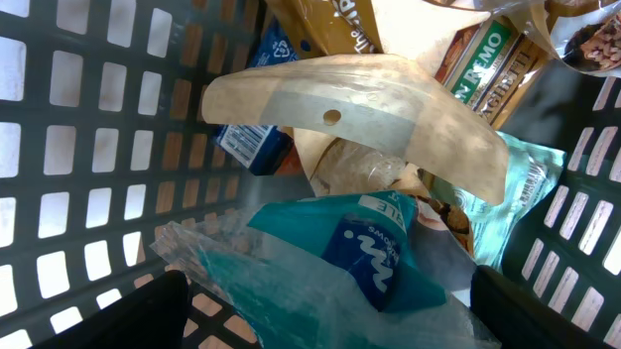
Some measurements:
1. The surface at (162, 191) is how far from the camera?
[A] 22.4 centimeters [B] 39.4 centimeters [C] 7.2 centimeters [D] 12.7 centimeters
A
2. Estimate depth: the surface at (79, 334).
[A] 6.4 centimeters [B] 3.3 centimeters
A
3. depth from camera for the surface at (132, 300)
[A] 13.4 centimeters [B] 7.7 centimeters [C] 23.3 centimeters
B
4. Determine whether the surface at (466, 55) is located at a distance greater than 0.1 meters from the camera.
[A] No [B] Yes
B
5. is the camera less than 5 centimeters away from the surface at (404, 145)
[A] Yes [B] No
B
